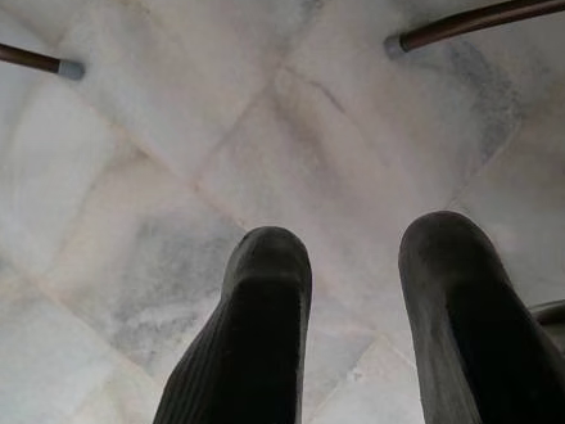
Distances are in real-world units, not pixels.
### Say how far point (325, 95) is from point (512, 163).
~25.3 cm

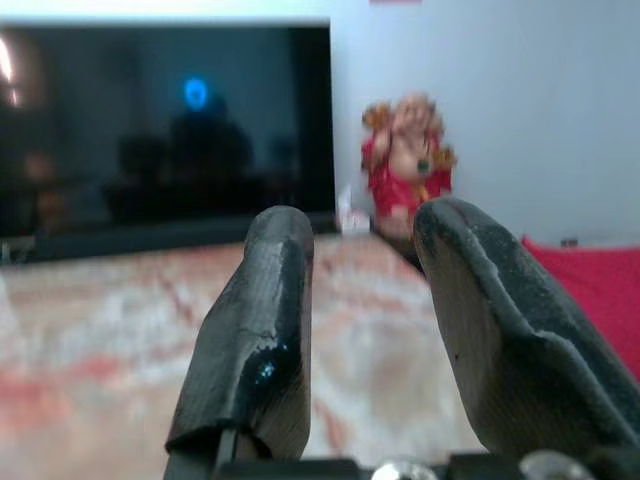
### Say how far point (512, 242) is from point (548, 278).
~1.0 cm

